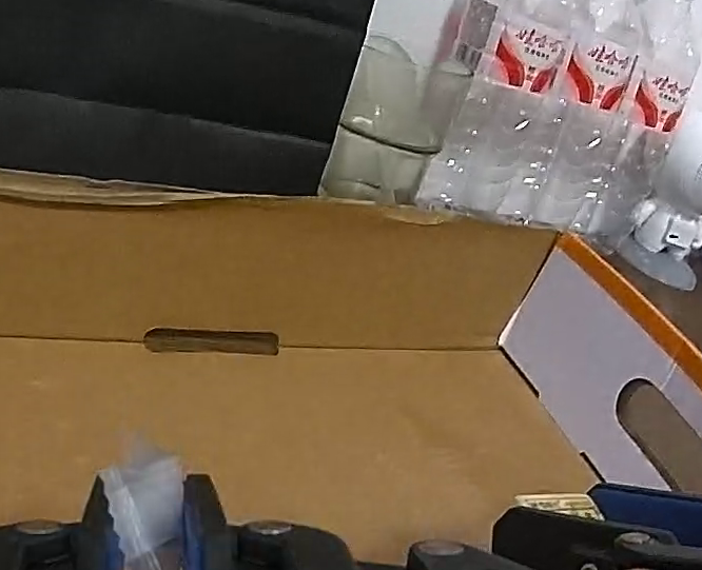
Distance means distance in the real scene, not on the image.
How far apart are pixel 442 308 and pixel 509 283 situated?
3.7 centimetres

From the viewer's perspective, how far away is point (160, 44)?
350 millimetres

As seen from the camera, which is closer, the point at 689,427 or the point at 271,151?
the point at 689,427

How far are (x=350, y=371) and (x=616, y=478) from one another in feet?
0.415

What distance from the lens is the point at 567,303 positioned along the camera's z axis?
360 millimetres

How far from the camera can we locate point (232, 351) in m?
0.320

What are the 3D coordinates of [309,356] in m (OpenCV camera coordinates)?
(-0.018, 0.030, 0.336)

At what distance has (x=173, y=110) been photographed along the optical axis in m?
0.368

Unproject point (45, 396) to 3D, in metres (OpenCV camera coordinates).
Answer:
(-0.106, 0.039, 0.258)

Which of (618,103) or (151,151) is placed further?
(618,103)

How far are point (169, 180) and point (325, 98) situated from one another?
0.088 meters

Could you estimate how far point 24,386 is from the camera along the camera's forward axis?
259 millimetres

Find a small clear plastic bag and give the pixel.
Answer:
(144, 517)

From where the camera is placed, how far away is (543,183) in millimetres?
548

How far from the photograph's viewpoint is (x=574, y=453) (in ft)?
1.113

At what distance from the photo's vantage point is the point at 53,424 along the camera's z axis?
9.80 inches

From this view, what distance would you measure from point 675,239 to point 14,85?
0.501 metres
